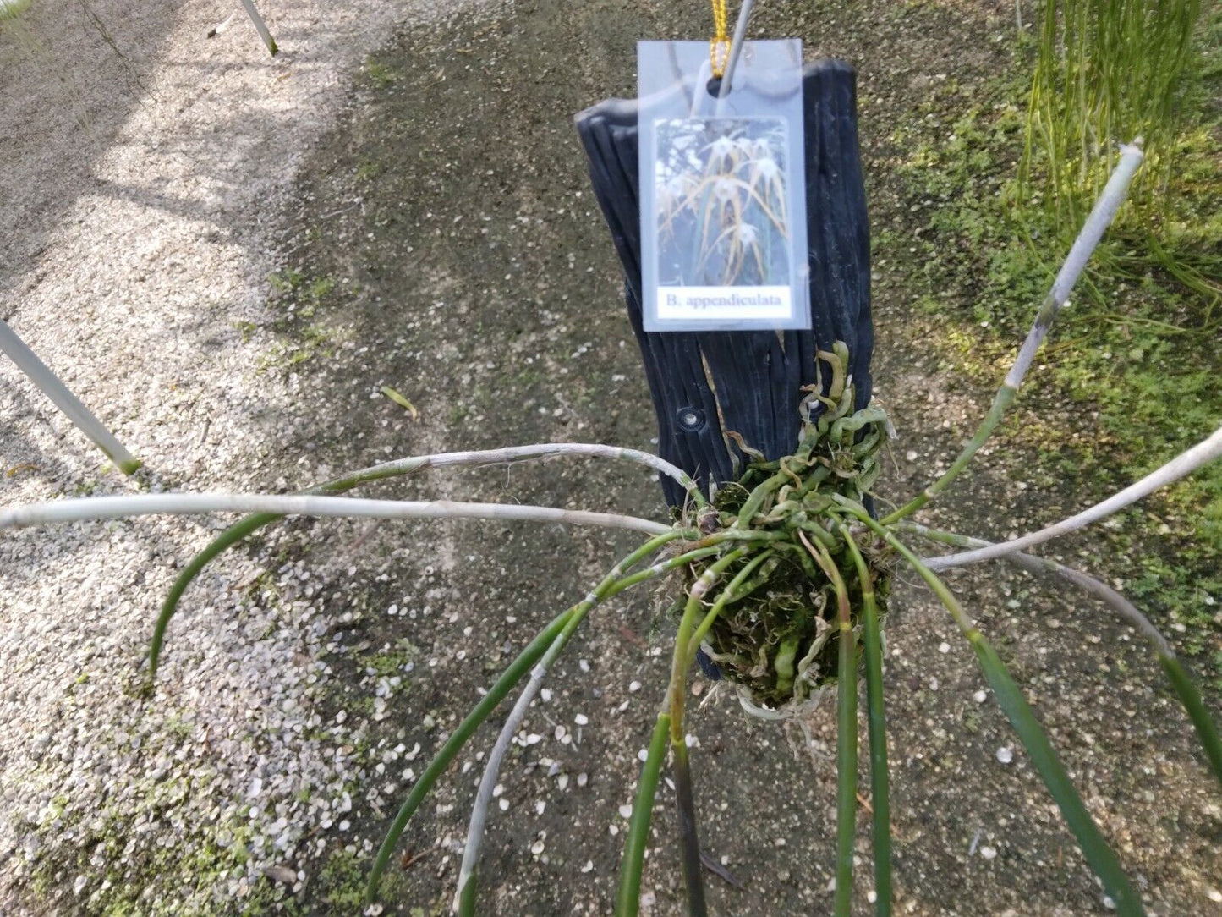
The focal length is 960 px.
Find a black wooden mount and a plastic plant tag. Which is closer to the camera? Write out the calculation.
Black wooden mount: at (749, 357), depth ~ 35.4 cm
Plastic plant tag: at (722, 189), depth ~ 29.8 cm
Depths: 29.8 < 35.4
Answer: plastic plant tag
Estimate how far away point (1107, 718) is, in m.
0.515
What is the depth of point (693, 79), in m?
0.297
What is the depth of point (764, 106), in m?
0.295
